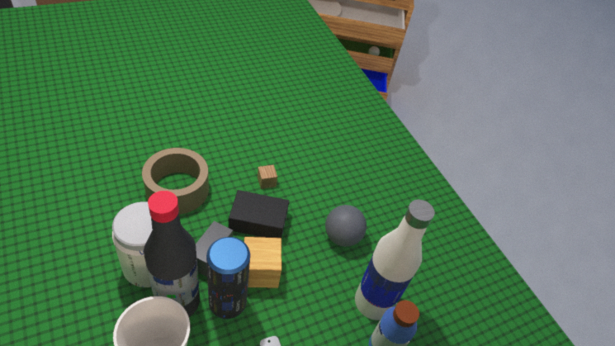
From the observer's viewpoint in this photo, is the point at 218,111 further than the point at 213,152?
Yes

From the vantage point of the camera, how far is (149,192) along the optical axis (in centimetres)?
75.8

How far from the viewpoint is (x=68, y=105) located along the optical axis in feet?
2.96

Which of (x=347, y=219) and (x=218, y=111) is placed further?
(x=218, y=111)

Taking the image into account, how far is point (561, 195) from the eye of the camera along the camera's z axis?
1.82 meters

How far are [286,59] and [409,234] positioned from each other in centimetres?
63.2

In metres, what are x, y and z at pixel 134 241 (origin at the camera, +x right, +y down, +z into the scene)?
(-0.217, 0.086, 0.612)

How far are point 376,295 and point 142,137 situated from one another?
503 mm

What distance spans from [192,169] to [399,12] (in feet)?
4.22

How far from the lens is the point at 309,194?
2.759 ft

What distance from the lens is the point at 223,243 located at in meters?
0.60

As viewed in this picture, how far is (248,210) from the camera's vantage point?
759mm

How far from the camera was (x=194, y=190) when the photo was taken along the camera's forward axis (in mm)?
755

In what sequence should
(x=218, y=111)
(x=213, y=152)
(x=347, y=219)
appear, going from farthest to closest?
(x=218, y=111), (x=213, y=152), (x=347, y=219)

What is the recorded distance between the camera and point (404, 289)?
64.5 cm

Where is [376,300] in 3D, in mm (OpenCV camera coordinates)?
(95, 176, 664)

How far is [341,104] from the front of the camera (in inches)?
39.69

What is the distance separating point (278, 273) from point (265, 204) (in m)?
0.13

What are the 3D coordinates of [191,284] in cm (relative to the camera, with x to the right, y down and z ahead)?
(-14.6, 14.1, 61.6)

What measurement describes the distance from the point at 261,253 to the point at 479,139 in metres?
1.51

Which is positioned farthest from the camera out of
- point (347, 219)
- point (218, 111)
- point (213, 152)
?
point (218, 111)

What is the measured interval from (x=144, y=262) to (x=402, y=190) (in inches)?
18.18
